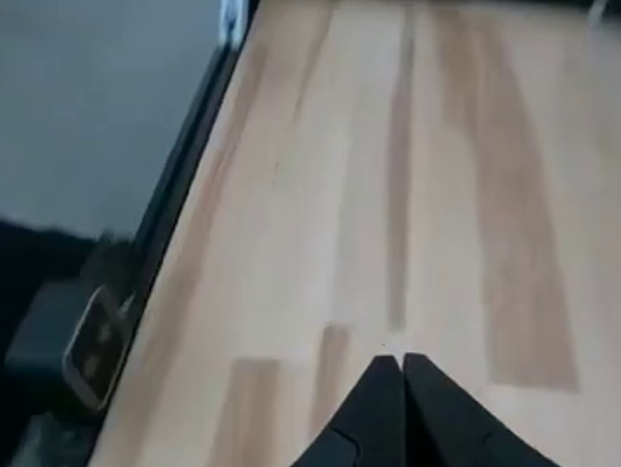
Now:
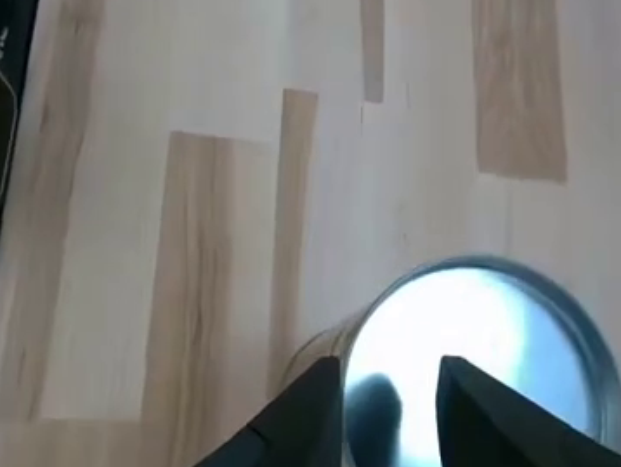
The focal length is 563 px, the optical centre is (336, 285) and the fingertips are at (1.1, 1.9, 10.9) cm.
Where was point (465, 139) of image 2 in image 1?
[477, 356]
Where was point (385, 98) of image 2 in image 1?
[407, 329]
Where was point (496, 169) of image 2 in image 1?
[508, 379]
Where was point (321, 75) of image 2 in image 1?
[354, 314]
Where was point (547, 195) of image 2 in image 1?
[561, 403]
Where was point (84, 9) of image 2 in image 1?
[186, 277]
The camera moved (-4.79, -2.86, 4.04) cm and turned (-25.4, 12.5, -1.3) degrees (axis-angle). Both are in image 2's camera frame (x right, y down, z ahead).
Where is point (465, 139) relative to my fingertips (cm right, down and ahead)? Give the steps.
In image 1: (477, 356)
Lens distortion: small
Corrected for the turn = (477, 356) rotated by (25.4, -12.5, 1.3) degrees = (354, 102)
Parallax in x = 354 - 465 = -111 px
Pixels from centre = 354 - 336 = 18 px
Depth = (focal length * move right - pixels from centre * move ahead) / parallax = (563 * (-4.79) - 18 * 4.04) / (-111) = (-2696.77 - 72.72) / (-111) = -2769.49 / (-111) = 25.0 cm
Right of the camera = (x - centre x) * depth / focal length = (465 - 336) * 25.0 / 563 = 5.7 cm
Down from the camera = (y - centre y) * depth / focal length = (139 - 285) * 25.0 / 563 = -6.5 cm
Offset = (right, down, depth) - fingertips = (5.7, -6.5, 25.0) - (1.1, 1.9, 10.9) = (4.6, -8.4, 14.1) cm
Between the fingers? no
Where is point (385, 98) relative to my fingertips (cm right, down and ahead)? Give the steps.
In image 1: (407, 329)
Lens distortion: small
Corrected for the turn = (407, 329) rotated by (25.4, -12.5, 1.3) degrees = (284, 69)
Parallax in x = 284 - 385 = -101 px
Pixels from centre = 284 - 336 = -52 px
Depth = (focal length * move right - pixels from centre * move ahead) / parallax = (563 * (-4.79) - (-52) * 4.04) / (-101) = (-2696.77 - (-210.08)) / (-101) = -2486.69 / (-101) = 24.6 cm
Right of the camera = (x - centre x) * depth / focal length = (385 - 336) * 24.6 / 563 = 2.1 cm
Down from the camera = (y - centre y) * depth / focal length = (98 - 285) * 24.6 / 563 = -8.2 cm
Offset = (right, down, depth) - fingertips = (2.1, -8.2, 24.6) - (1.1, 1.9, 10.9) = (1.0, -10.1, 13.7) cm
Between the fingers? no
